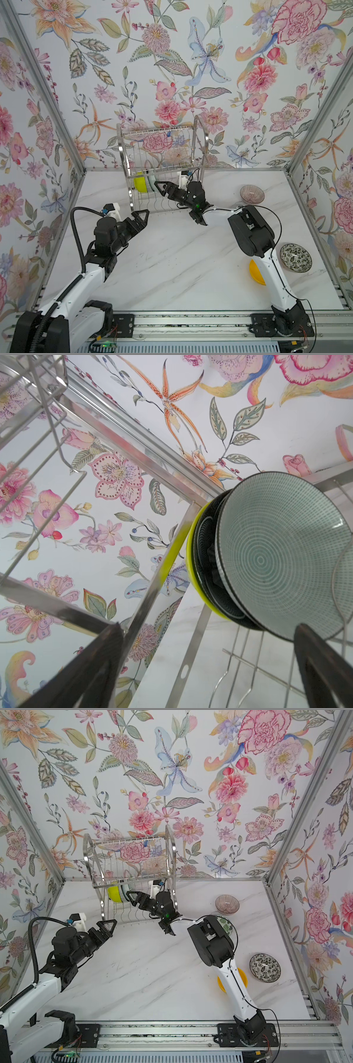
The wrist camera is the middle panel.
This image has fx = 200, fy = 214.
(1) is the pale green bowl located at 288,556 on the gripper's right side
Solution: Yes
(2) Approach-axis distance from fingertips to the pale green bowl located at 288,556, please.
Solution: 76 millimeters
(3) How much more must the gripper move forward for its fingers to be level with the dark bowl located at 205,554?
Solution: 66 millimeters
